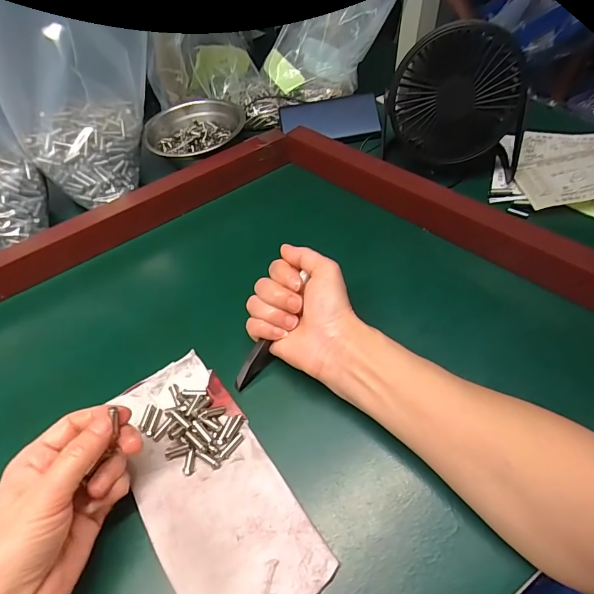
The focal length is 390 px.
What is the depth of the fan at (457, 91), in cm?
41.7
